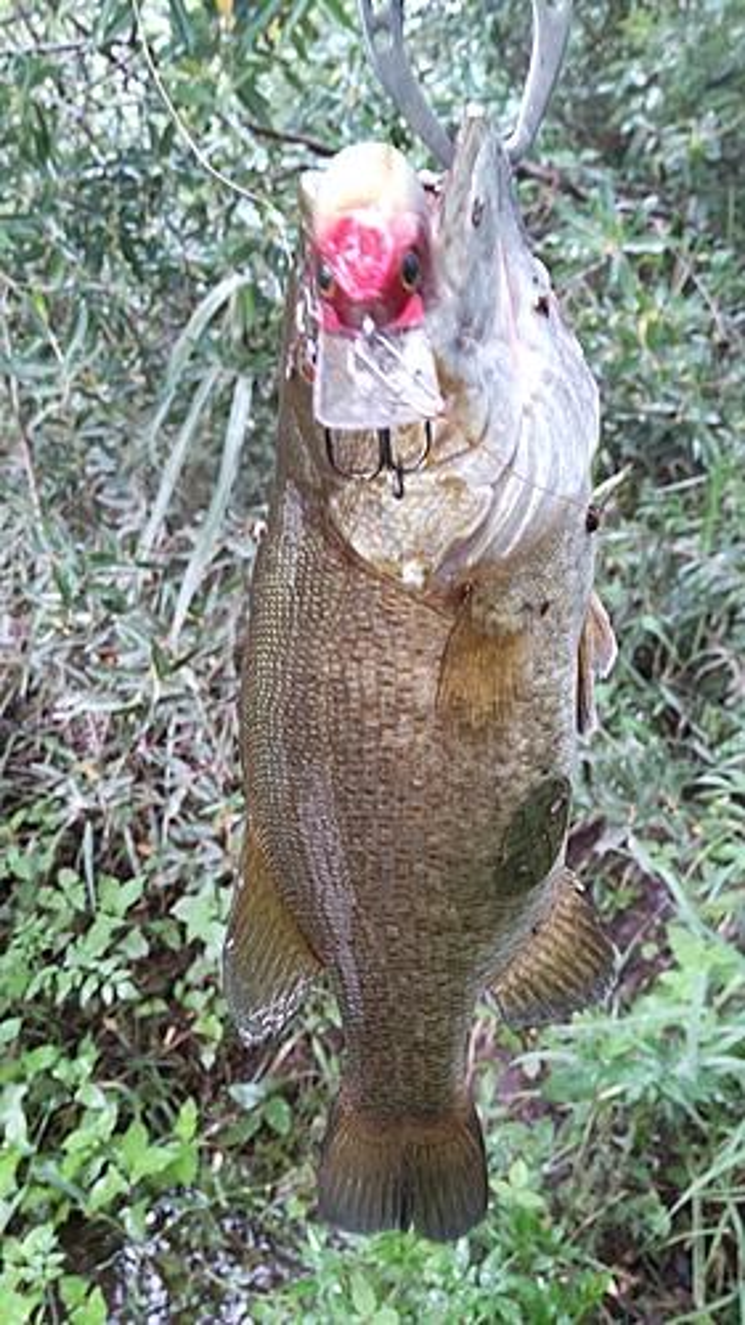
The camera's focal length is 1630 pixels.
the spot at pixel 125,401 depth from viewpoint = 93.2 cm.
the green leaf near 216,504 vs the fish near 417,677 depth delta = 14.4 cm.
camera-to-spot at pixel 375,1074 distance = 64.9 cm.
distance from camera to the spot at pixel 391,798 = 56.4 cm.
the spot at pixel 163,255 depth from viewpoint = 91.7 cm.
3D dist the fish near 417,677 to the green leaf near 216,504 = 18.0 cm.
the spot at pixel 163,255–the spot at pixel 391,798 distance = 46.5 cm.
